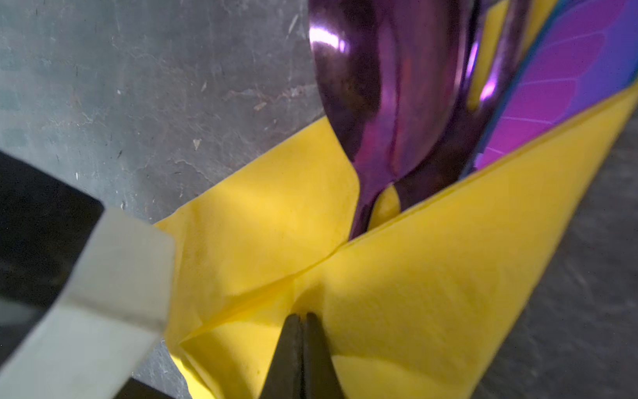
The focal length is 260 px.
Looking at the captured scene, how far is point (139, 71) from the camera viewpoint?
0.428 feet

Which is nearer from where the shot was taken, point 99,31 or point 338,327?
point 338,327

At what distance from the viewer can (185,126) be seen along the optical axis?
0.118m

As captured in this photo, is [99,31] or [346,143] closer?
[346,143]

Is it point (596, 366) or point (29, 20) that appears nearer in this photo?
point (596, 366)

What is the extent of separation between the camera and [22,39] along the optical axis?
0.720 feet

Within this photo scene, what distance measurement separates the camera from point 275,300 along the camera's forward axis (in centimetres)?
10.1

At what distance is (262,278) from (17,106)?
0.374 m

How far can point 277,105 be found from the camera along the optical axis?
0.296ft

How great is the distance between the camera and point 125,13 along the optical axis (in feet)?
0.420

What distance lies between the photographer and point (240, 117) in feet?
0.328

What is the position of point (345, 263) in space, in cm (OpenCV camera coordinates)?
(0.8, 1.7, 7.9)

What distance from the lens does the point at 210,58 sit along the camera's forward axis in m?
0.102

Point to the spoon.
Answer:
(388,72)

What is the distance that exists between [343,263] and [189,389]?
0.444 feet

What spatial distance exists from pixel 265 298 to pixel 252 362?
0.033 m

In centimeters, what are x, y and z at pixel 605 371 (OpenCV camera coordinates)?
(6.0, 3.4, 6.2)

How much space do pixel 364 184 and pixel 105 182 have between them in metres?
0.192
